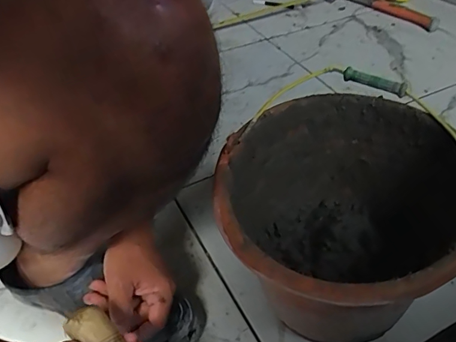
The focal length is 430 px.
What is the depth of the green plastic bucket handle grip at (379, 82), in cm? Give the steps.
Opposite edges: (343, 72), (406, 91)
True span ≈ 8.1 cm
Span in pixels = √((406 - 343)² + (91 - 72)²) = 66 px
Depth = focal length · true span / span in pixels = 430 · 8.1 / 66 = 52.8 cm
